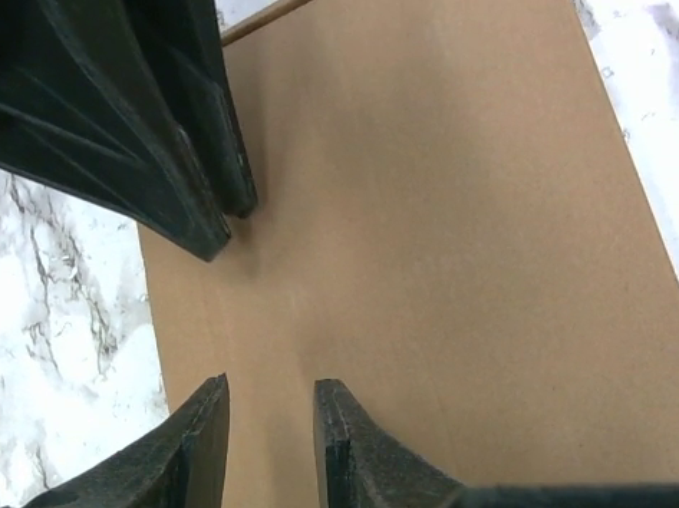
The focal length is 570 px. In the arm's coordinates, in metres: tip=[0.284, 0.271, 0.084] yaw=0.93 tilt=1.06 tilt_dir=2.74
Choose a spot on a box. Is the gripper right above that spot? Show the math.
Box: at (448, 251)
Going straight down, the gripper lands at: (317, 387)
Error right in the image ≈ 0.043 m
Error up in the image ≈ 0.041 m
Image right, in the arm's axes = (cos(yaw), sin(yaw)) = (cos(0.93), sin(0.93)) = (0.598, 0.802)
Image up, in the arm's axes = (-sin(yaw), cos(yaw)) = (-0.802, 0.598)
Move = error right × image right + error up × image up = 0.043 × (0.598, 0.802) + 0.041 × (-0.802, 0.598) = (-0.007, 0.059) m
New position = tip + move = (0.284, 0.271) + (-0.007, 0.059) = (0.277, 0.330) m
Distance to move = √((-0.007)² + 0.059²) = 0.059 m
Lined up (within 0.02 m)? 0.059 ≥ 0.02, so no
